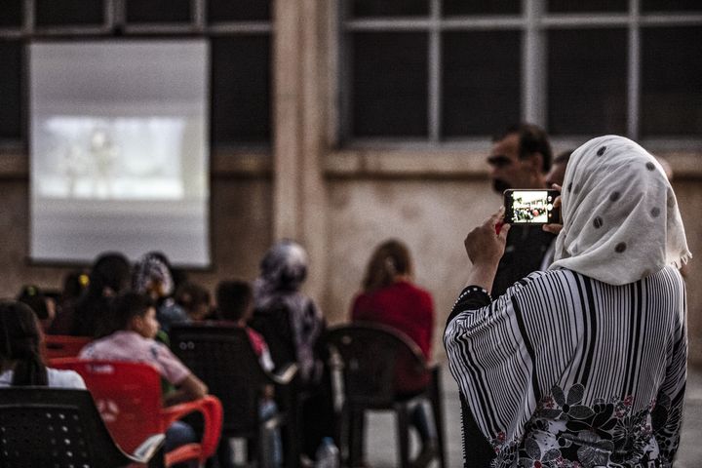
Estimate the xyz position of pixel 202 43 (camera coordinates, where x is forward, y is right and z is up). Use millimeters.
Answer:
(17827, -1453, 1862)

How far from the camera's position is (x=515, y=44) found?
17921 mm

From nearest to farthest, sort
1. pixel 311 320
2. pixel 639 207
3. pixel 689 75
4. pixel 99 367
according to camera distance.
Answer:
pixel 639 207 → pixel 99 367 → pixel 311 320 → pixel 689 75

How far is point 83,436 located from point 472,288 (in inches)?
78.7

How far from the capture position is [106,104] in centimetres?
1823

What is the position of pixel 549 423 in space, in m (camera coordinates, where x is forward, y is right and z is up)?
(4.07, 0.44, -0.42)

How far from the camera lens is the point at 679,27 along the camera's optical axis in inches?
693

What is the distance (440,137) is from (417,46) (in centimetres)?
94

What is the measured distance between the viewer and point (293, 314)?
1025 cm

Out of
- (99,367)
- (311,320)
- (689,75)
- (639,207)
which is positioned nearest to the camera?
(639,207)

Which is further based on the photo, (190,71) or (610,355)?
(190,71)

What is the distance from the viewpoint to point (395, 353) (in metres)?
10.0

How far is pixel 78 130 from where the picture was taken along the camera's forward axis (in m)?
18.3

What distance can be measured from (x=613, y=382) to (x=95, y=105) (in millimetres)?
14651

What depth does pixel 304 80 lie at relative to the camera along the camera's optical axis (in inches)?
697

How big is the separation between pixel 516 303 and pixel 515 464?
0.38 meters

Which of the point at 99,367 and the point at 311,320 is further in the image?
the point at 311,320

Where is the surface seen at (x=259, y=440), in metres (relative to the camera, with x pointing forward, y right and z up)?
(9.20, -0.46, -1.04)

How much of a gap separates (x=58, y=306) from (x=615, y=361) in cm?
655

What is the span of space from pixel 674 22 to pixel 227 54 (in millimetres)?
4473

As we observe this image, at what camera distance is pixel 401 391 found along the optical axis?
10188 mm

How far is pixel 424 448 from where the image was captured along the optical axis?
10.8 m
